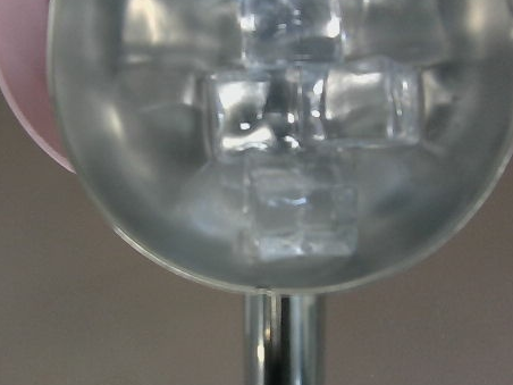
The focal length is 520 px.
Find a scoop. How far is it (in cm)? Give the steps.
Pixel: (232, 103)
Endpoints: (78, 174), (499, 174)
Size in pixels = 499 - 78 = 421 px
Physical size ≈ 8.2 cm
Depth = focal length * physical size / size in pixels = 520 * 8.2 / 421 = 10.1 cm
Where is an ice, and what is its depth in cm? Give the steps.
Pixel: (300, 198)
Endpoints: (244, 207), (355, 207)
Size in pixels = 355 - 244 = 111 px
Physical size ≈ 2.2 cm
Depth = focal length * physical size / size in pixels = 520 * 2.2 / 111 = 10.3 cm
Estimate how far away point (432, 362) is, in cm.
27.3
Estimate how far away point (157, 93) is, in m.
0.112
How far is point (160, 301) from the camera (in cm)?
31.7
